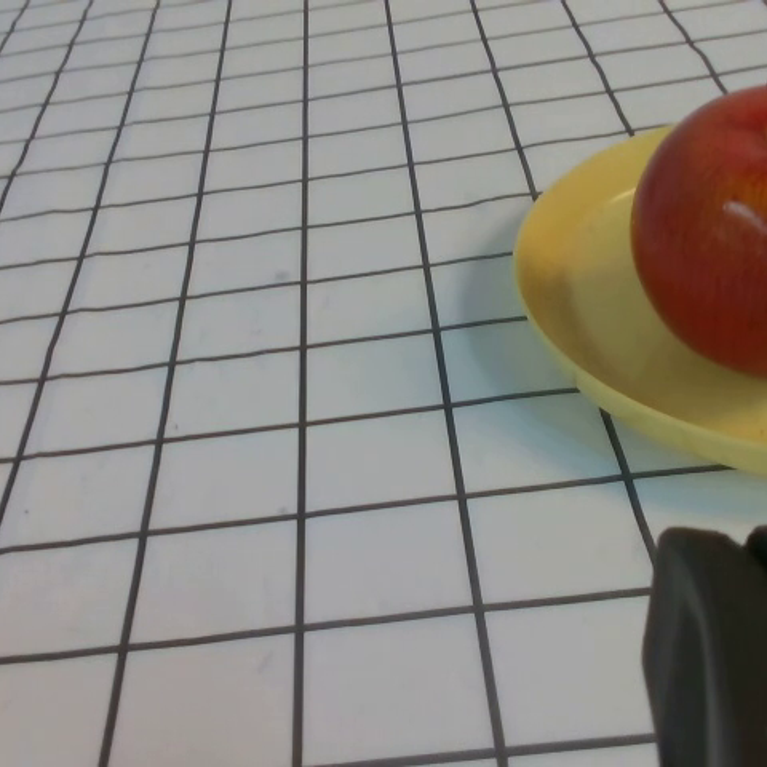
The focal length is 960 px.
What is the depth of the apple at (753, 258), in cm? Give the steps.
Real size ≈ 8.1 cm
Edges: (753, 88), (753, 374)
Size in pixels = 374 − 88 = 286 px
Depth = focal length × real size ÷ size in pixels = 960 × 8.1 ÷ 286 = 27.2 cm
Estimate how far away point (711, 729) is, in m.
0.072
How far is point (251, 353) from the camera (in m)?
0.356
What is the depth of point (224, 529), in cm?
29.6
